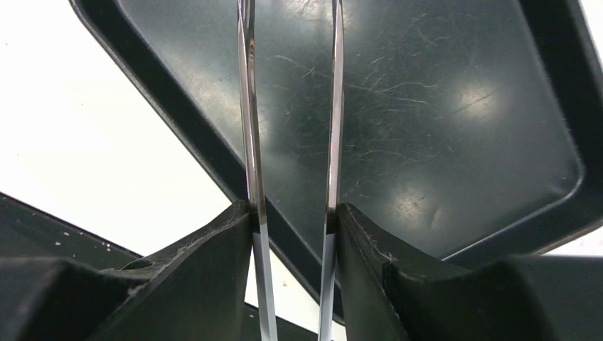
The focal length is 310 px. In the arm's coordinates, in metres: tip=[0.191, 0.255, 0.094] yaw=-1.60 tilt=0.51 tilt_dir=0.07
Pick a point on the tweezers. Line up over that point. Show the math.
Tweezers: at (262, 269)
Spot straight below the gripper: (301, 152)
Gap right in the image ~ -0.011 m
Gap up in the image ~ -0.017 m
Image right, in the arm's axes = (cos(yaw), sin(yaw)) = (cos(-1.60), sin(-1.60)) = (-0.029, -1.000)
Image up, in the arm's axes = (-sin(yaw), cos(yaw)) = (1.000, -0.029)
Move = gap right * image right + gap up * image up = -0.011 * (-0.029, -1.000) + (-0.017) * (1.000, -0.029) = (-0.017, 0.011) m
Goal = tip + move = (0.191, 0.255) + (-0.017, 0.011) = (0.174, 0.266) m
Length of the move = sqrt((-0.017)**2 + 0.011**2) = 0.02025 m
Lined up already (within 0.02 m)? 0.02025 >= 0.02, so no
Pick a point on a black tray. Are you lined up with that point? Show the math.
Black tray: at (471, 165)
Spot straight below the gripper: (301, 152)
Gap right in the image ~ 0.129 m
Gap up in the image ~ -0.007 m
Image right, in the arm's axes = (cos(yaw), sin(yaw)) = (cos(-1.60), sin(-1.60)) = (-0.029, -1.000)
Image up, in the arm's axes = (-sin(yaw), cos(yaw)) = (1.000, -0.029)
Move = gap right * image right + gap up * image up = 0.129 * (-0.029, -1.000) + (-0.007) * (1.000, -0.029) = (-0.011, -0.129) m
Goal = tip + move = (0.191, 0.255) + (-0.011, -0.129) = (0.180, 0.126) m
Length of the move = sqrt((-0.011)**2 + (-0.129)**2) = 0.129 m
Lined up (within 0.02 m)? 0.129 >= 0.02, so no
